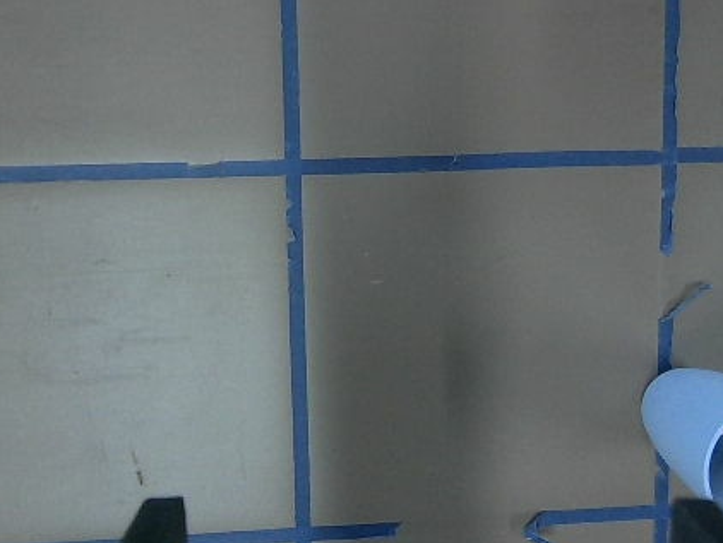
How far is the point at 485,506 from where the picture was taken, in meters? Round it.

Close to 0.53 m.

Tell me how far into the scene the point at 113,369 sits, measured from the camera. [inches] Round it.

That's 20 in.

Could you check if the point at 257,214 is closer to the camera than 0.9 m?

Yes.

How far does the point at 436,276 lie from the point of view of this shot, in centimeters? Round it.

The point at 436,276 sits about 51 cm away.

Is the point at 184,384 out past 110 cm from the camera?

No.

